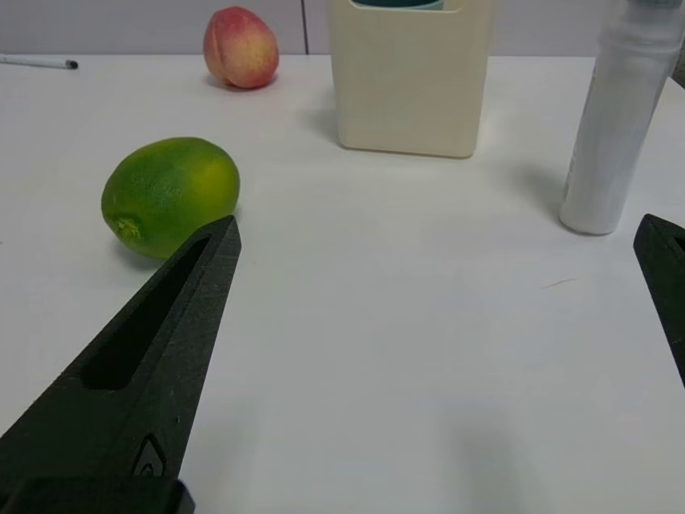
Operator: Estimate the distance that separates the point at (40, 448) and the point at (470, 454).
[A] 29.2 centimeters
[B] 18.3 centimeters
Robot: B
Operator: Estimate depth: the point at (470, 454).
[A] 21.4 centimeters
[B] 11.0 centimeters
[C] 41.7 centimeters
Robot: A
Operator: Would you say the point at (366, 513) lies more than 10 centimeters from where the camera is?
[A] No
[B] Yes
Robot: B
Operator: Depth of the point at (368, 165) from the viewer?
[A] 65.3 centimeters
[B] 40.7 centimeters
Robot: B
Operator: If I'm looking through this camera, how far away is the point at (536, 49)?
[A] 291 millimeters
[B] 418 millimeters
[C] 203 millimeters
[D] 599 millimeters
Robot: D
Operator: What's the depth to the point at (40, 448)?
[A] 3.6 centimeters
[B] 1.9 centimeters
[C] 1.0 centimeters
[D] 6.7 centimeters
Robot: D
